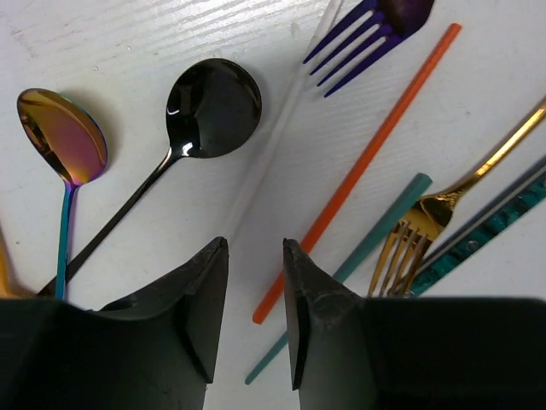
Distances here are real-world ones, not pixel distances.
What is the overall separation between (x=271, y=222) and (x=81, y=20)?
0.421 ft

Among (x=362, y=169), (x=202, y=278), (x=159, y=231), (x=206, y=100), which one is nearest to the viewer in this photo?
(x=202, y=278)

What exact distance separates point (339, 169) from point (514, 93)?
0.086 metres

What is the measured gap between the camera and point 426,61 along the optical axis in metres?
0.147

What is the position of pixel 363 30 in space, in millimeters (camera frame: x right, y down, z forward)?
(41, -76, 142)

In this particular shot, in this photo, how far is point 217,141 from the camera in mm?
150

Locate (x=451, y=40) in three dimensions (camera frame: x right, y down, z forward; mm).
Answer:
(79, -72, 142)

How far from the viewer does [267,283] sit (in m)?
0.205

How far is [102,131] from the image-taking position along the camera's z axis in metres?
0.164

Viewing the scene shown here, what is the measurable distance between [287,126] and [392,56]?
5.5 cm

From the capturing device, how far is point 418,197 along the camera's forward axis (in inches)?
6.77

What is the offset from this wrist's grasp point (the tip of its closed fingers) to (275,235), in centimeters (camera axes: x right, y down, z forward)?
(1.1, -0.2, 4.0)

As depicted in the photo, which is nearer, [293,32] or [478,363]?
[478,363]

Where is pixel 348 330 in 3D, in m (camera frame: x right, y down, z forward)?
(0.010, 0.015, 0.041)

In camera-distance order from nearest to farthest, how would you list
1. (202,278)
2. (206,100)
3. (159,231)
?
(202,278) < (206,100) < (159,231)

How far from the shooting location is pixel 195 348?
8.6cm

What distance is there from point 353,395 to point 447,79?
0.154 metres

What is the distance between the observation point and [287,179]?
0.570 feet

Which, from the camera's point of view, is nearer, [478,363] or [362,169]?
[478,363]

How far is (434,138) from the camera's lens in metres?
0.163

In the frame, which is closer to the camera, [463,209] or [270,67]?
[270,67]

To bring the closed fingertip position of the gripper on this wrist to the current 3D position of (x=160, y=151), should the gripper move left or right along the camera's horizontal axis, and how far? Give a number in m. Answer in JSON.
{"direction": "left", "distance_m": 0.048}

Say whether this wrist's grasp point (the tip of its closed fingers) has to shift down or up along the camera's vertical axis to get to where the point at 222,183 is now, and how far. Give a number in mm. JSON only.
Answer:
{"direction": "up", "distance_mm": 30}

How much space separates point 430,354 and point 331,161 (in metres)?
0.145

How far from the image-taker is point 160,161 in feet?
0.560

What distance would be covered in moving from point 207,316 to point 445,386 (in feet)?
0.271

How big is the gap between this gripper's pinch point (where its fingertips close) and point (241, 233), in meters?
0.041
